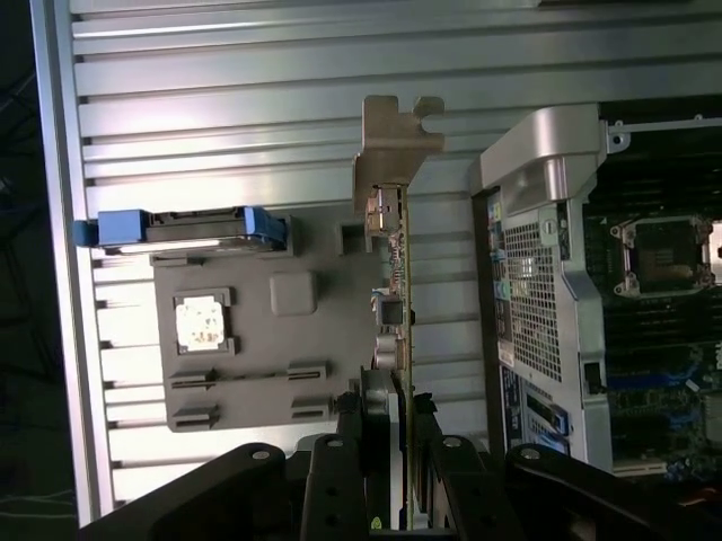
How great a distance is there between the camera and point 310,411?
1.364ft

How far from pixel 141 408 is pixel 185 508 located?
16.11 inches

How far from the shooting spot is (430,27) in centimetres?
43.2

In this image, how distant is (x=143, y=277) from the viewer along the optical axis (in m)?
0.431

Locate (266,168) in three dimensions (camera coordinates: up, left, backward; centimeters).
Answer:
(10.5, 9.1, -43.3)

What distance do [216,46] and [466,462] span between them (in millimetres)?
455

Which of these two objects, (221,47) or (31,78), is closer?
(221,47)

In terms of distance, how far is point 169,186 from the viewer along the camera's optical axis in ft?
1.416

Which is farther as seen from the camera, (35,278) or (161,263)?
(35,278)

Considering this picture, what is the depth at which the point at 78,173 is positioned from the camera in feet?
1.405

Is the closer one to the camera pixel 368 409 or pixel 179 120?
pixel 368 409

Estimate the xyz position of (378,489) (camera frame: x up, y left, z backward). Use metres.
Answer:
(-0.064, -0.006, -0.133)

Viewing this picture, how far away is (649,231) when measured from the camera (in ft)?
1.372

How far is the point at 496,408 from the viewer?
0.422 meters

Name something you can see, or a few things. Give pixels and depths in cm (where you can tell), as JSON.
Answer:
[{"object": "pale bracket", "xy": [395, 145]}, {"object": "GPU", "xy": [397, 293]}, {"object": "case", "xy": [542, 282], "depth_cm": 31.4}]

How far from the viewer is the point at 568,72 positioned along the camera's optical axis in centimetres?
43.4

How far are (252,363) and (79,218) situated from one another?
0.724 feet

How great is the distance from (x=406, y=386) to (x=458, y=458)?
0.145ft
